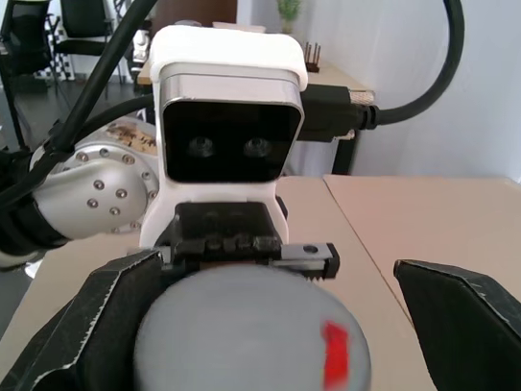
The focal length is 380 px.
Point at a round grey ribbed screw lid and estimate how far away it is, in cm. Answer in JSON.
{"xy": [233, 346], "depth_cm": 7.5}
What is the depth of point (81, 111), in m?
0.13
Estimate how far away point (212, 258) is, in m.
0.12
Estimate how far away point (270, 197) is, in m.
0.15
